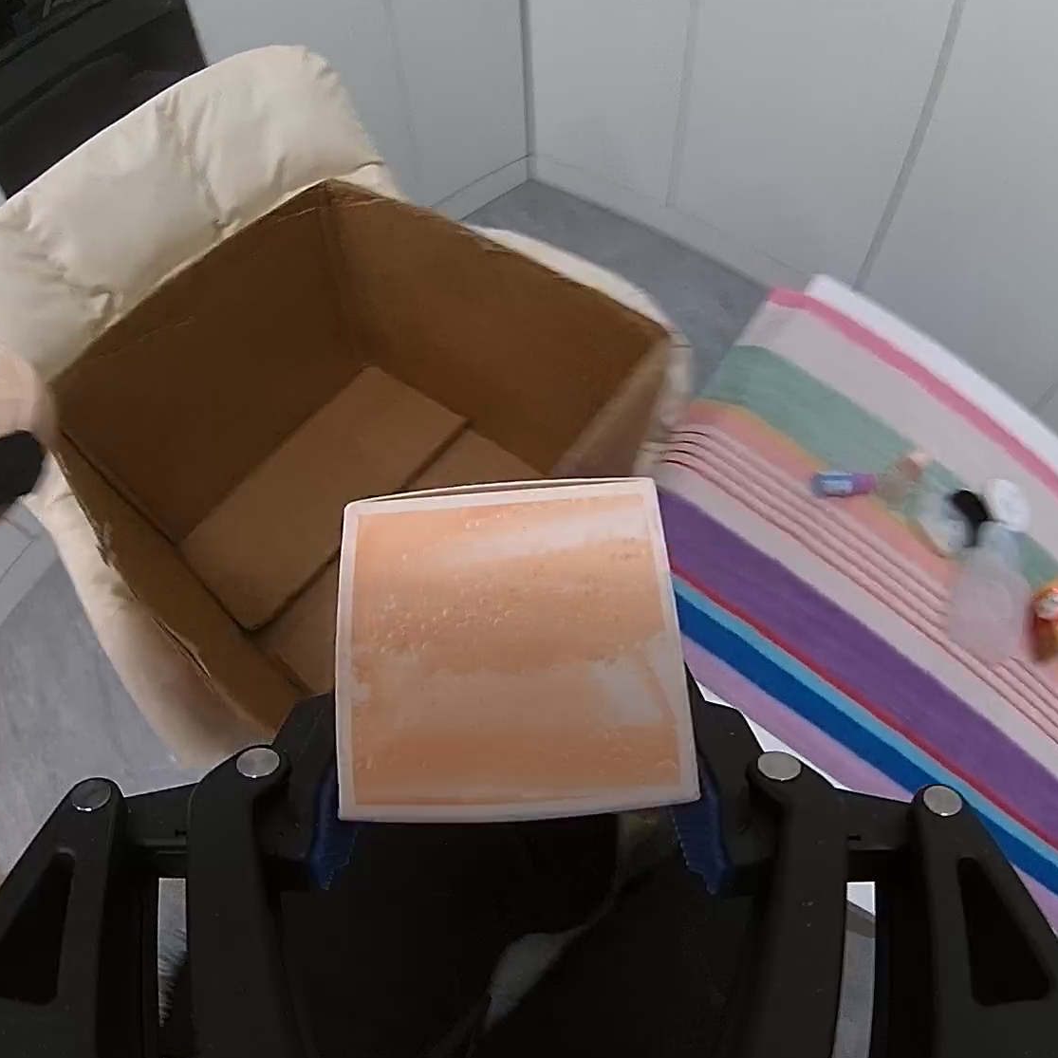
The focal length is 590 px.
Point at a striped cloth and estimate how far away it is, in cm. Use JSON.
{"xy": [810, 607], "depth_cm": 38.8}
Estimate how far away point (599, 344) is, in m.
0.327
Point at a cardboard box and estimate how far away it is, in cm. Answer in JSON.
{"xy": [352, 346], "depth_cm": 52.7}
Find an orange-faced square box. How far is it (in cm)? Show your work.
Position in the image: (510, 672)
Opposite edges: (336, 664), (678, 639)
Apparent size = √((678 - 336)² + (664 - 639)²) = 343 px
Physical size ≈ 5.0 cm
Distance from the camera = focal length × physical size / apparent size = 590 × 5.0 / 343 = 8.6 cm
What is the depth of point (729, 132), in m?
0.941
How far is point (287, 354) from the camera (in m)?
0.467
